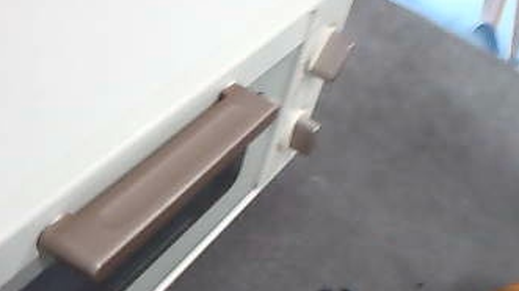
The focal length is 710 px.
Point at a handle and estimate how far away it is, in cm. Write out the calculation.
Location: (162, 179)
Endpoints: (144, 159), (181, 206)
Size in the image = sqrt((181 - 144)^2 + (206 - 159)^2) = 60 px
Actual size ≈ 2.7 cm
Depth = focal length * actual size / size in the image = 710 * 2.7 / 60 = 32.0 cm
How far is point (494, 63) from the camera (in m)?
0.815
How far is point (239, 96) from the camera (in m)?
0.354
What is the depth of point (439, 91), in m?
0.746
